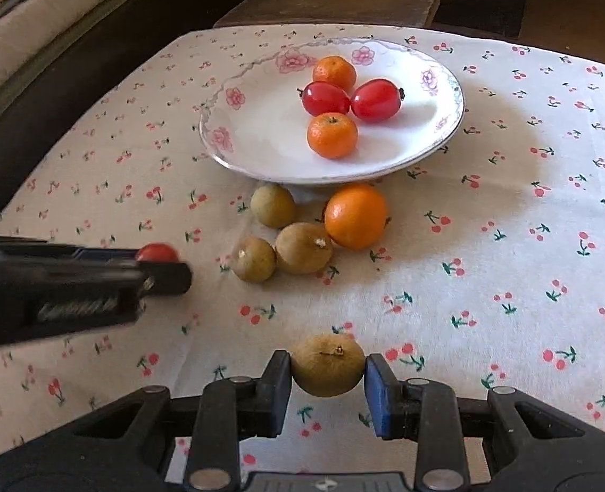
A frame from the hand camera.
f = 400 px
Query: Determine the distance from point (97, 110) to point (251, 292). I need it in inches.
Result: 12.1
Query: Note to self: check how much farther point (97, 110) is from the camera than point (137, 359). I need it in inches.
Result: 6.7
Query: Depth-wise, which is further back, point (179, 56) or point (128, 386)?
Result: point (179, 56)
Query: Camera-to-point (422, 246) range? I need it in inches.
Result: 8.4
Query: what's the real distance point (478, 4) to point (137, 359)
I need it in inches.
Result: 39.0
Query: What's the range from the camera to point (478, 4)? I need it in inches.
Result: 29.7
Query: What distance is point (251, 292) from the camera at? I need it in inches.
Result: 8.5
